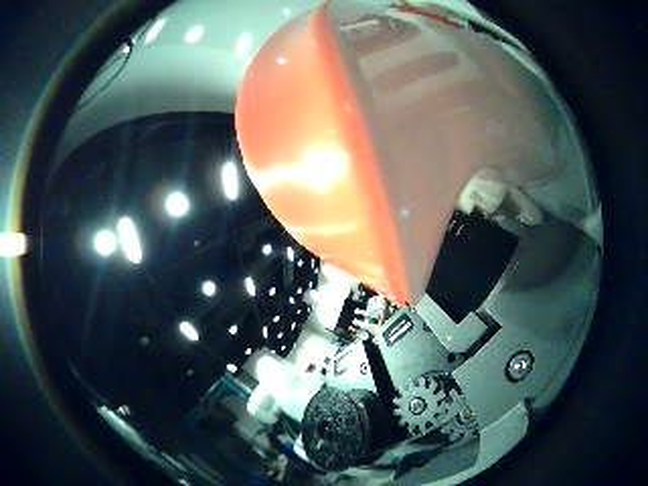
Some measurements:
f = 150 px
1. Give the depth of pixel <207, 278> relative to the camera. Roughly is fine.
About 293 cm from the camera.
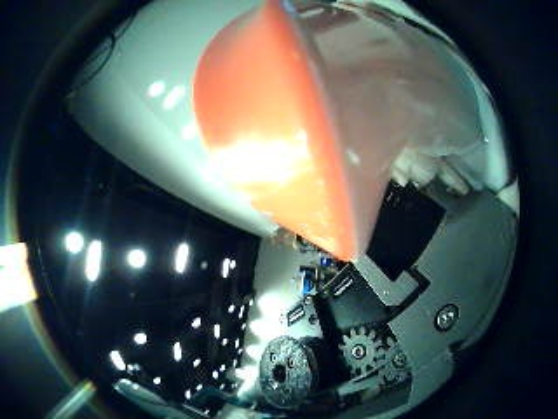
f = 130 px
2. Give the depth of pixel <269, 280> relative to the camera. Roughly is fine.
About 588 cm from the camera.
